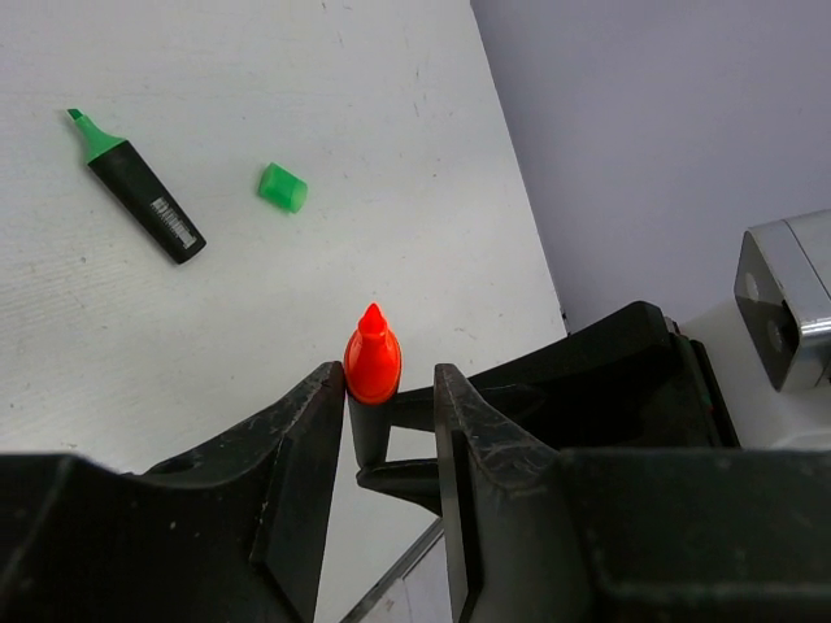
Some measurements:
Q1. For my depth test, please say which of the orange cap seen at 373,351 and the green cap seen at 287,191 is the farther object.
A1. The green cap lies farther out.

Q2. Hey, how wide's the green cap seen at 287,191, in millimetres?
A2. Somewhere near 34 millimetres.

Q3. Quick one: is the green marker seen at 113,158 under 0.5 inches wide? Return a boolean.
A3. False

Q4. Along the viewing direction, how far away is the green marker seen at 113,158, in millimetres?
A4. It's about 282 millimetres away.

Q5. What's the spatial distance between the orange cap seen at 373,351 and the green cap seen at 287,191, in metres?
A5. About 0.26 metres.

